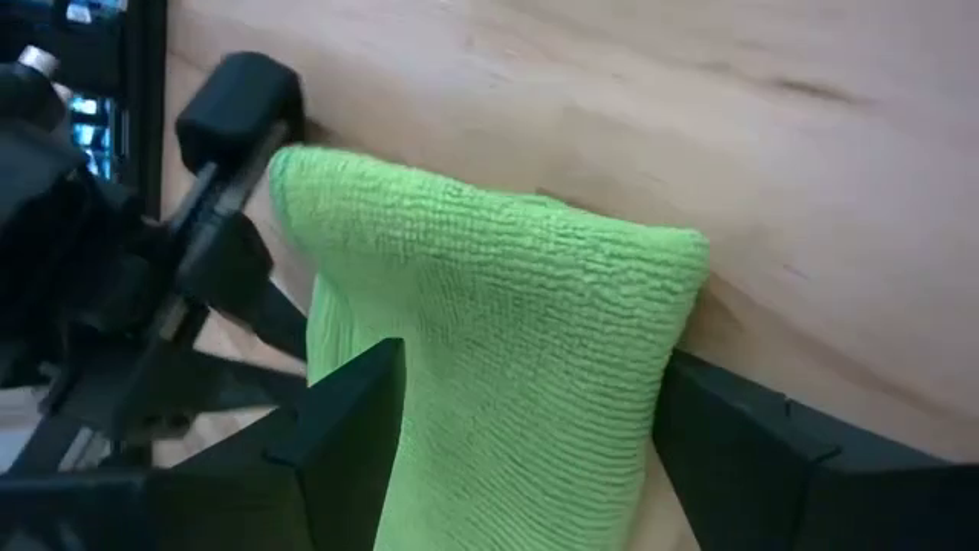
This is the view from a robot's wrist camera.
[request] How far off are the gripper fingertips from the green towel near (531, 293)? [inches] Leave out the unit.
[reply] 0.6
